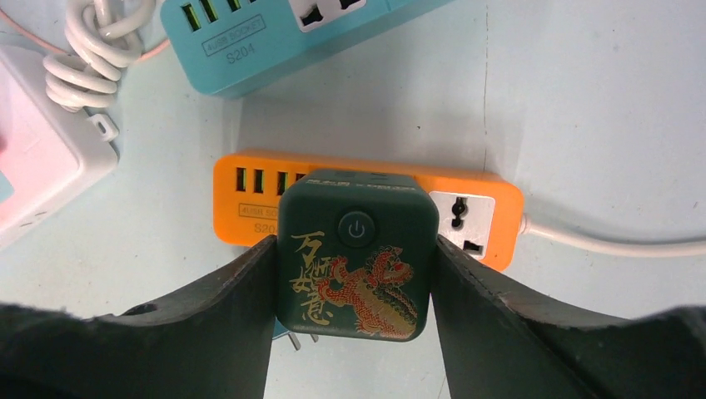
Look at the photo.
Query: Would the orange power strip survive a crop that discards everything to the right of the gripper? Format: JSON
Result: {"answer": "yes"}
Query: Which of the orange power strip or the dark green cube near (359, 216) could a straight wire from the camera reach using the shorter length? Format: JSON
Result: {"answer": "the dark green cube"}
